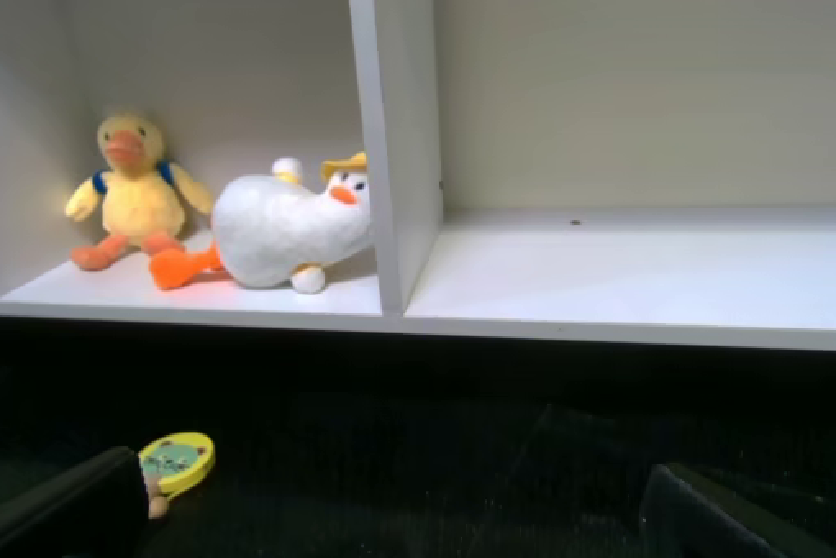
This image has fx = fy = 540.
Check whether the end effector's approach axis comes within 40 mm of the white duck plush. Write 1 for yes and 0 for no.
0

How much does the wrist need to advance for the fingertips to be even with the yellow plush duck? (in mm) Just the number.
341

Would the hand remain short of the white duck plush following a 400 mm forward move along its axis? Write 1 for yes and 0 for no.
0

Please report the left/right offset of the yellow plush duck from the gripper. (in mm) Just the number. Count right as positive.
-216

